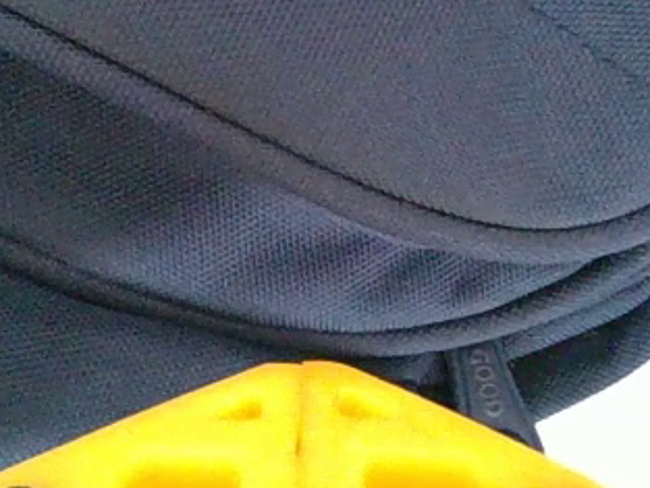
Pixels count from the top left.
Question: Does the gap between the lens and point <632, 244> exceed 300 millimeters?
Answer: No.

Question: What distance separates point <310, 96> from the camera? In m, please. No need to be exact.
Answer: About 0.09 meters.

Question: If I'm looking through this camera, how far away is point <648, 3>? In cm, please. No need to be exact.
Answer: About 9 centimeters.

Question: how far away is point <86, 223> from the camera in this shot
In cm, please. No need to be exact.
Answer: About 10 centimeters.

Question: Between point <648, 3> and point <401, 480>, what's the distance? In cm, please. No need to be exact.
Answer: About 6 centimeters.

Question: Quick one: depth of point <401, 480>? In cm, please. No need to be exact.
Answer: About 8 centimeters.

